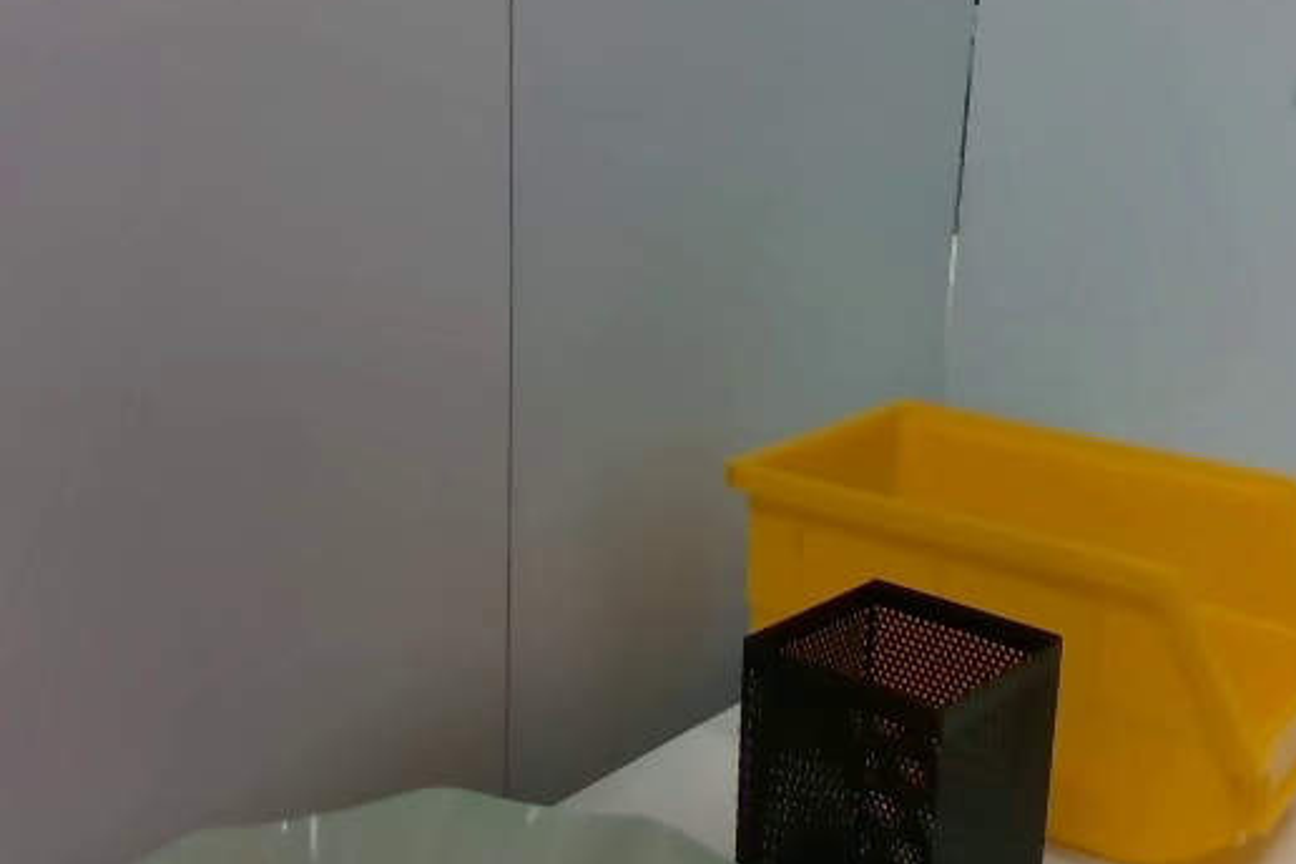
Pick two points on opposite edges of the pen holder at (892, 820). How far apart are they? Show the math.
Physical size ≈ 9.6 cm
Opposite edges: (738, 792), (1046, 820)
Apparent size = √((1046 - 738)² + (820 - 792)²) = 309 px
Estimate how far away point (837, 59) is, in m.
0.741
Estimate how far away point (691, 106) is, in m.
0.642
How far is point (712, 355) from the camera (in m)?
0.693
